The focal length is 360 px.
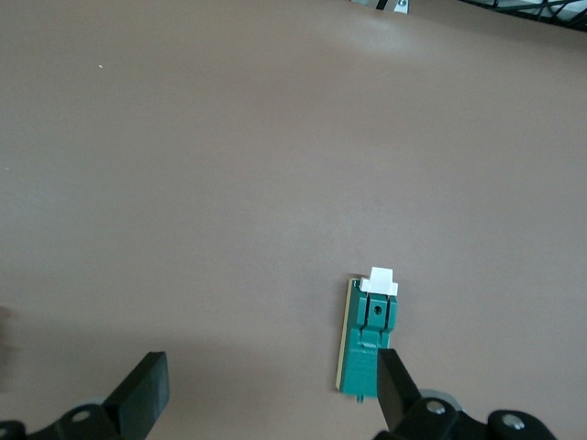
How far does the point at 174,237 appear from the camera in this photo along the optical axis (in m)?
0.39

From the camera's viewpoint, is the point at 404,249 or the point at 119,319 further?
the point at 404,249

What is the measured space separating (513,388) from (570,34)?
0.48 metres

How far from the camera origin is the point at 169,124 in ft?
1.34

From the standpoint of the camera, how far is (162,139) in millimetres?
406

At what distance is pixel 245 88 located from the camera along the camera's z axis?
0.43 metres

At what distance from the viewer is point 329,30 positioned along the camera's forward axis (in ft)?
1.48

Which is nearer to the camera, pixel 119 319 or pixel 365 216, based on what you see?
pixel 119 319

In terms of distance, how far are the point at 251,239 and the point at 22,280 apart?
0.788 ft

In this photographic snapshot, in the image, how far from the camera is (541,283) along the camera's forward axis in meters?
0.43

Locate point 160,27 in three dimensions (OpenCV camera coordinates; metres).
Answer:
(-0.164, -0.239, 0.427)

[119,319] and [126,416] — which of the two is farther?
[119,319]

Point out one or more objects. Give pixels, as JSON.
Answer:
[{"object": "switch", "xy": [371, 344]}]

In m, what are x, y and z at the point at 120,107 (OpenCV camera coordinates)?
(-0.202, -0.134, 0.405)

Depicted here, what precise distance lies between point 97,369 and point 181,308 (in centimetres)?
10.1

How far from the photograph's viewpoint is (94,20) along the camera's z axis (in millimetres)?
418

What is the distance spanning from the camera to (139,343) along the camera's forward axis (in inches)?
14.53

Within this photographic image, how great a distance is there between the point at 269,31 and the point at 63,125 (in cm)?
26.5
